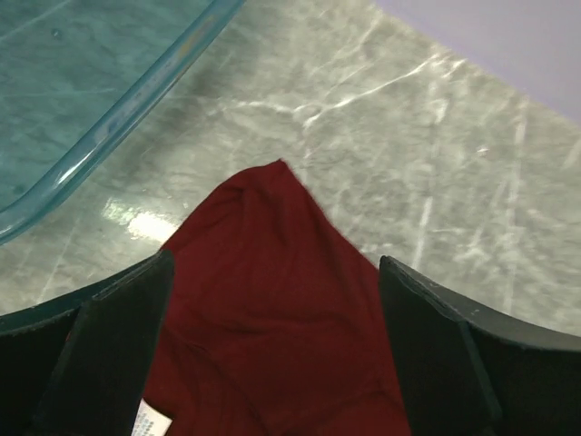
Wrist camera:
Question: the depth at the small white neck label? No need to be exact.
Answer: 261 millimetres

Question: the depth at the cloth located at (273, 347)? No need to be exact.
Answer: 290 millimetres

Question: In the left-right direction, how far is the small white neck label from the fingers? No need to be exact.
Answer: left by 95 millimetres

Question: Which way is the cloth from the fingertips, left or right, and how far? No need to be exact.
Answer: left by 7 millimetres

